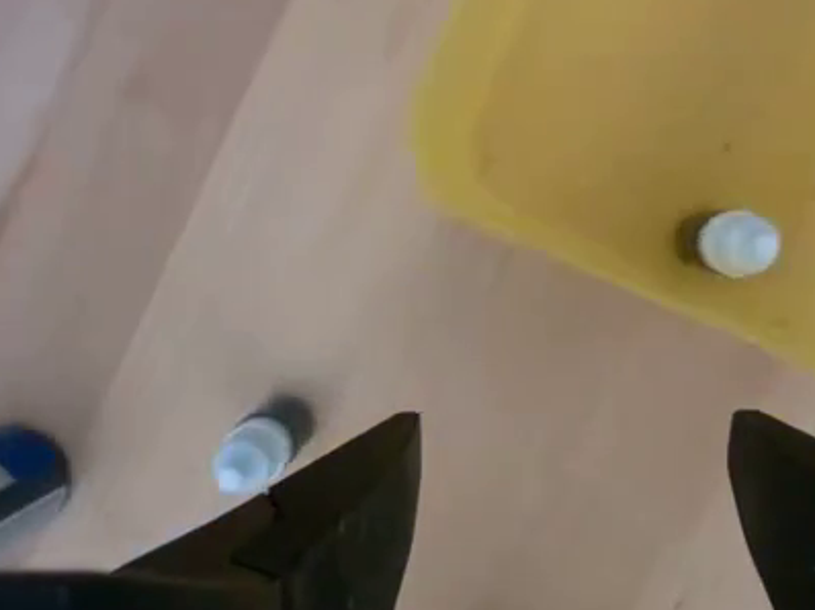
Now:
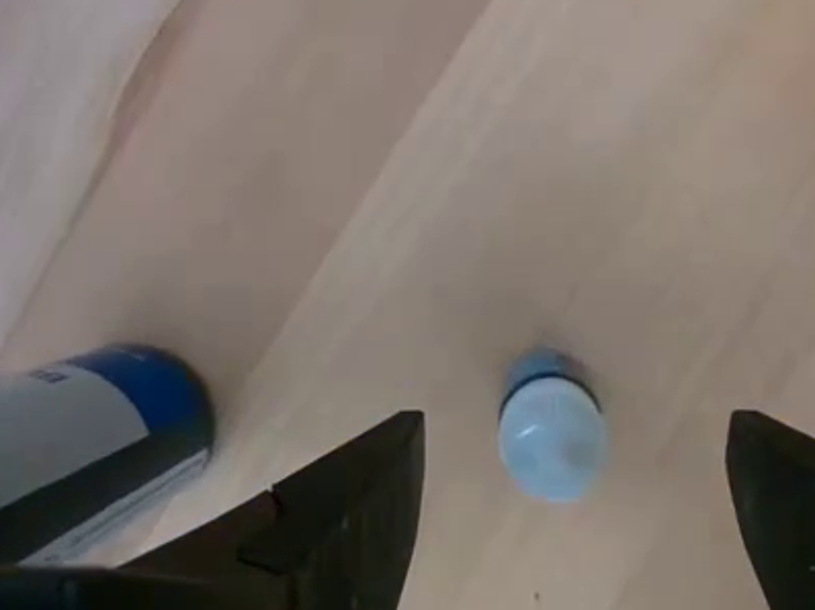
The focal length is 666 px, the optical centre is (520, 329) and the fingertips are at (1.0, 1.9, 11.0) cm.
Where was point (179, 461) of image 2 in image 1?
[40, 496]
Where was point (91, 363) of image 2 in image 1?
out of view
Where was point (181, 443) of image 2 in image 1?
[40, 484]
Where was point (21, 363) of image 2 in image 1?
out of view
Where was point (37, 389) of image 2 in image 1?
out of view
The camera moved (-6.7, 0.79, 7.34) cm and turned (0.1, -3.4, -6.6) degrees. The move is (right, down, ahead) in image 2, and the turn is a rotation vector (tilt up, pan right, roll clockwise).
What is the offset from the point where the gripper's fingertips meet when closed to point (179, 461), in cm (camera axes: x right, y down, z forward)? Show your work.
Same point in image 1: (40, 496)
Lens distortion: small
With the camera's turn undone = (40, 496) rotated by (-0.1, 3.4, 6.6) degrees = (82, 439)
Shift in x = 82 − 179 = -97 px
Pixels from centre = 82 − 520 = -438 px
Depth = (focal length × move right − pixels from centre × move ahead) / shift = (666 × (-6.7) − (-438) × 7.34) / (-97) = (-4462.2 − (-3214.92)) / (-97) = -1247.28 / (-97) = 12.9 cm
Right of the camera = (x − centre x) × depth / focal length = (179 − 520) × 12.9 / 666 = -6.6 cm
Down from the camera = (y − centre y) × depth / focal length = (461 − 329) × 12.9 / 666 = 2.6 cm
Offset = (right, down, depth) − fingertips = (-6.6, 2.6, 12.9) − (1.0, 1.9, 11.0) = (-7.6, 0.7, 1.9) cm
Between the fingers? no
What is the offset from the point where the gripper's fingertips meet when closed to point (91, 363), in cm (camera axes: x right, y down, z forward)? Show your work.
Same point in image 1: out of view, so can't triangulate
Depth by eye ≈ 11.6 cm
Right of the camera = (x − centre x) × depth / focal length = (91 − 520) × 11.6 / 666 = -7.5 cm
Down from the camera = (y − centre y) × depth / focal length = (363 − 329) × 11.6 / 666 = 0.6 cm
Offset = (right, down, depth) − fingertips = (-7.5, 0.6, 11.6) − (1.0, 1.9, 11.0) = (-8.5, -1.3, 0.6) cm
Between the fingers? no
